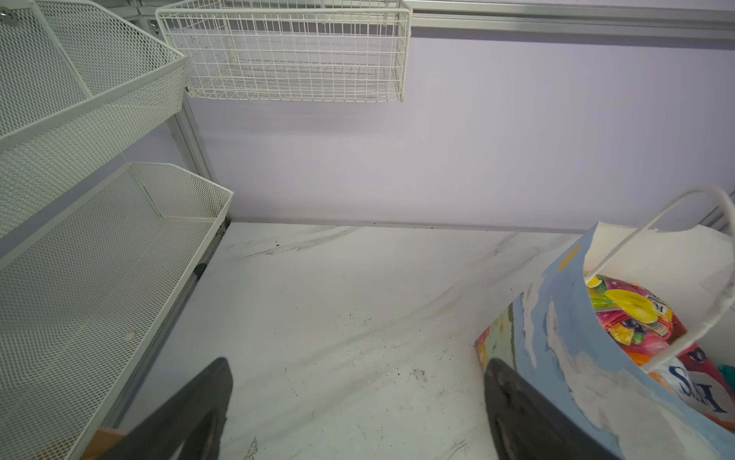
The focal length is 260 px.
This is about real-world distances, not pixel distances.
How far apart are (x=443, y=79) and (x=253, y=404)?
0.563 meters

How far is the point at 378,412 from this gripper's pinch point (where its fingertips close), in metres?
0.327

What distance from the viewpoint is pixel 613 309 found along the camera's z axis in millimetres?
242

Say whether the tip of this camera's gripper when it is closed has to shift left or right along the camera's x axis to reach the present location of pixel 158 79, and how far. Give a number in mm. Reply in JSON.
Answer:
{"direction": "left", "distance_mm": 193}

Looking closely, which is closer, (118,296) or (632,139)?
(118,296)

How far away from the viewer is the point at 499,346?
0.343 metres

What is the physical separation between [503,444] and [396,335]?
36.9 cm

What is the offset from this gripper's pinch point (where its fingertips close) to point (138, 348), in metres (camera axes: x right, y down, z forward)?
(-0.206, 0.055, 0.142)

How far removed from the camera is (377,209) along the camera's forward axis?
63.1 centimetres

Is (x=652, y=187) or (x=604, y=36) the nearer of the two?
(x=604, y=36)

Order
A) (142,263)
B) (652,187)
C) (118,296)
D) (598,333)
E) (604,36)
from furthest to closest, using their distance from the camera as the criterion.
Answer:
(652,187) > (604,36) > (142,263) > (118,296) > (598,333)

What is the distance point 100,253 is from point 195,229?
111mm

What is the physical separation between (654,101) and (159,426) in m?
0.745

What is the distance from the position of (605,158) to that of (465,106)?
0.327m

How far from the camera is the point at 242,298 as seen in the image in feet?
1.578

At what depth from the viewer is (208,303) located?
1.546 ft

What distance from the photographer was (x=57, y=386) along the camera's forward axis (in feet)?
0.867

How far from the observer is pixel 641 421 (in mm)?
169

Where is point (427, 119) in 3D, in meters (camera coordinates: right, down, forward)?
(0.125, -0.191, 0.492)

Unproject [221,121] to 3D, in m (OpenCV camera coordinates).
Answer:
(-0.277, -0.193, 0.507)

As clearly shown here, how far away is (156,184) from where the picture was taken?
1.261 ft

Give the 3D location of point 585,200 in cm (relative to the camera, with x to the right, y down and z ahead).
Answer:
(52.2, -5.7, 59.8)

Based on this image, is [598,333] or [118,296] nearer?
[598,333]

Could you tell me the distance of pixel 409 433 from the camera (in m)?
0.343

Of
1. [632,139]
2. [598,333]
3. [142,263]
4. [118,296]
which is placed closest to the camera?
[598,333]

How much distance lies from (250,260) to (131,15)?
1.307 feet

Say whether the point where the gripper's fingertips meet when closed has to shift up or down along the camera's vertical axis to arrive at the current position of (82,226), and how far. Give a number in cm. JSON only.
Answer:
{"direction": "up", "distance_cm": 5.0}
